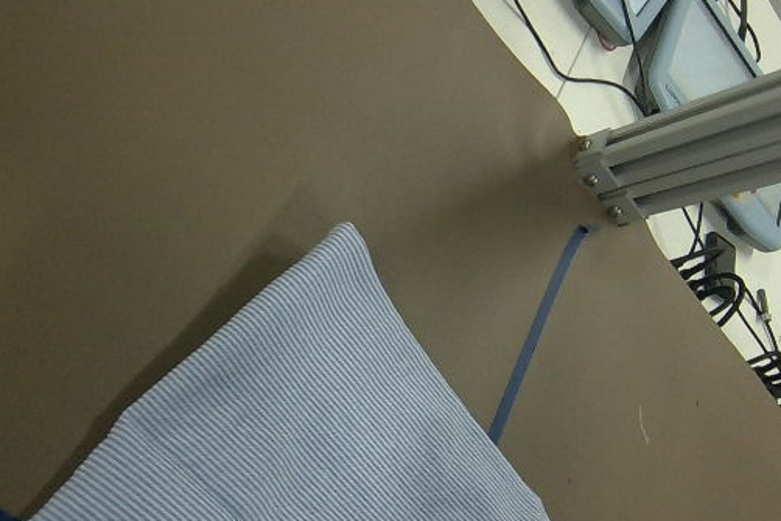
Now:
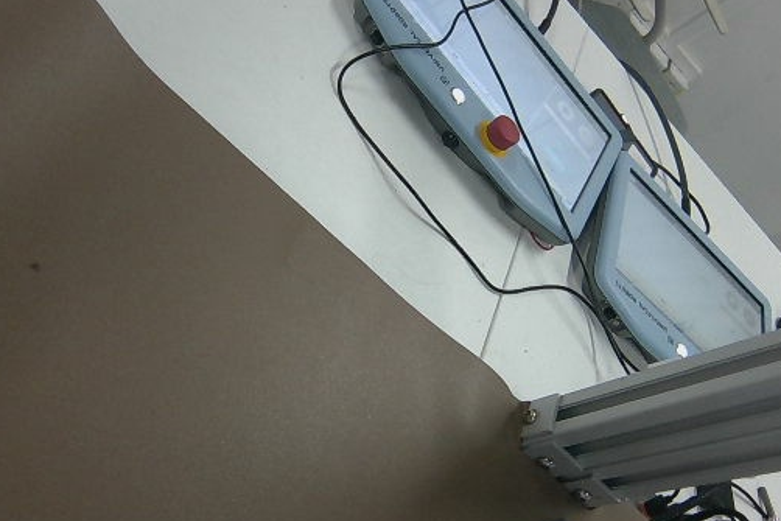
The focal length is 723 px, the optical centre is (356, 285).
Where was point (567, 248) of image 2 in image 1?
[628, 49]
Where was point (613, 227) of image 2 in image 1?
[672, 37]
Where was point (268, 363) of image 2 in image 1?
[400, 59]
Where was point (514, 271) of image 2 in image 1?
[578, 63]
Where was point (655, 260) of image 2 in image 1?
[704, 74]
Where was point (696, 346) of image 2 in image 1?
hidden
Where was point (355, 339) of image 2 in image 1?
[461, 59]
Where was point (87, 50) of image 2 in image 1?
out of view
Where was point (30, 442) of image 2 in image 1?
[252, 71]
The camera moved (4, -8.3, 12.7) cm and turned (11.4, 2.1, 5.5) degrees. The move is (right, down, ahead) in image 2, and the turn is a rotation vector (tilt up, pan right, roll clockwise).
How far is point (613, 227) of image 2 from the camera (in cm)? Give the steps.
In image 1: (672, 37)
Lens distortion: small
Corrected for the turn = (672, 37) rotated by (-11.4, -2.1, -5.5) degrees = (610, 166)
Disparity in y = 166 − 227 = -61 px
Pixels from centre = 166 − 285 = -119 px
Depth = (focal length × move down − pixels from centre × move ahead) ÷ disparity = (723 × (-8.3) − (-119) × 12.7) ÷ (-61) = (-6000.9 − (-1511.3)) ÷ (-61) = -4489.6 ÷ (-61) = 73.6 cm
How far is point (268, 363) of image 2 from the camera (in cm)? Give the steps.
In image 1: (400, 59)
Lens distortion: small
Corrected for the turn = (400, 59) rotated by (-11.4, -2.1, -5.5) degrees = (358, 208)
Disparity in y = 208 − 363 = -155 px
Pixels from centre = 208 − 285 = -77 px
Depth = (focal length × move down − pixels from centre × move ahead) ÷ disparity = (723 × (-8.3) − (-77) × 12.7) ÷ (-155) = (-6000.9 − (-977.9)) ÷ (-155) = -5023 ÷ (-155) = 32.4 cm
